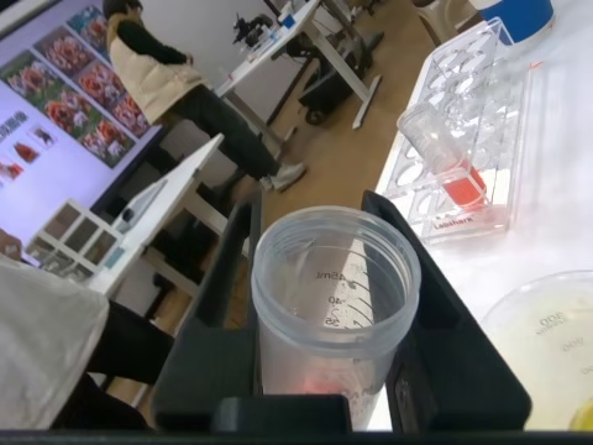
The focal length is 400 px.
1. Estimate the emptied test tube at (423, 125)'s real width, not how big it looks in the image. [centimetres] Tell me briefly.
The width of the emptied test tube at (423, 125) is 3.0 centimetres.
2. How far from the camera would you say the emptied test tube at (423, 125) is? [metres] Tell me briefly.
From the viewpoint of this photo, the emptied test tube at (423, 125) is 0.305 metres away.
